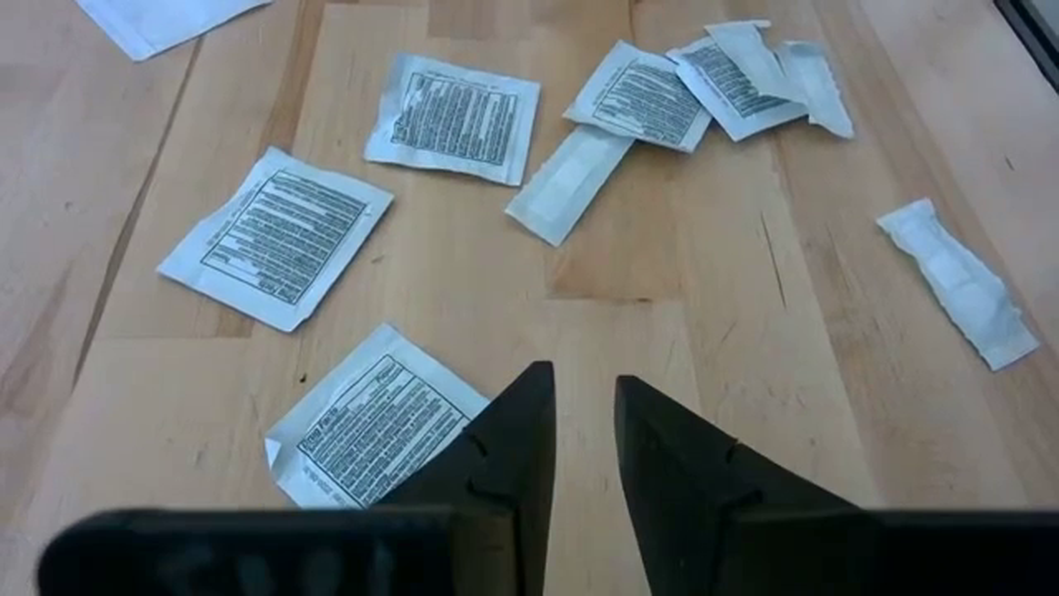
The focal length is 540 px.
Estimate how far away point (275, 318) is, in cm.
15.7
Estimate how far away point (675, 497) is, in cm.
7.3
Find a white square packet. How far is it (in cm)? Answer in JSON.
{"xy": [457, 113], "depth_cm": 19.6}
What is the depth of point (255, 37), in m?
0.21
